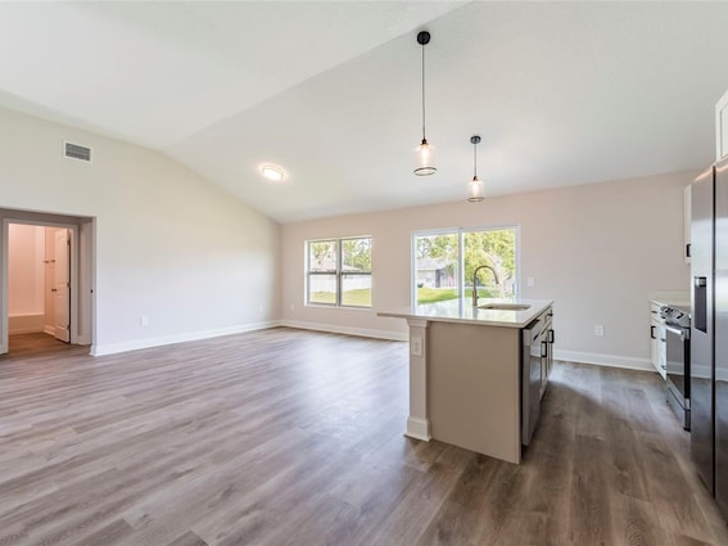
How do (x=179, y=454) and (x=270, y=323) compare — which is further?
(x=270, y=323)

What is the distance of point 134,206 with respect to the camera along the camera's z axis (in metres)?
5.35

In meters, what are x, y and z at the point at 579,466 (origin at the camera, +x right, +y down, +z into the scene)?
(1.33, 1.20, 2.23)

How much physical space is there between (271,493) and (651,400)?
138 inches

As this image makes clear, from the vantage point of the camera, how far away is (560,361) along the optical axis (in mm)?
4809

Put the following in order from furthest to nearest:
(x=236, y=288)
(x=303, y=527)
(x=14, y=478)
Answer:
(x=236, y=288)
(x=14, y=478)
(x=303, y=527)

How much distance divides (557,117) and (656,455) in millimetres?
3006

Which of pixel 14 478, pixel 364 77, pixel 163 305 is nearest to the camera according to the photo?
pixel 14 478

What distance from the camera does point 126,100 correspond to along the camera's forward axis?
3.91 m

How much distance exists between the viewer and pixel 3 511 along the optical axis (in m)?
1.67

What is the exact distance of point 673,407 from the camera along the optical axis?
123 inches

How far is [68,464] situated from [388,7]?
368cm

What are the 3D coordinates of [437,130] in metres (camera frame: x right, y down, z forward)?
(0.81, -1.61, 3.97)

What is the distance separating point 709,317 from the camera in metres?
1.86

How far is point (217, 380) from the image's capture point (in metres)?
3.85

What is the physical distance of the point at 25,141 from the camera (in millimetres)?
4281

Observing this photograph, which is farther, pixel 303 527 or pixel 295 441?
pixel 295 441

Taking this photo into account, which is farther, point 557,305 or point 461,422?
point 557,305

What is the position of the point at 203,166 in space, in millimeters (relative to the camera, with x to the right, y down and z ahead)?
(-2802, -1851, 5926)

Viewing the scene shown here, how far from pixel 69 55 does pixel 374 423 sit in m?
4.22

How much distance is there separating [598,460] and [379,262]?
15.2 feet

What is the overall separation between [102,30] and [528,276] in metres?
5.47

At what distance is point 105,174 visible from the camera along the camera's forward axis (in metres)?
5.03
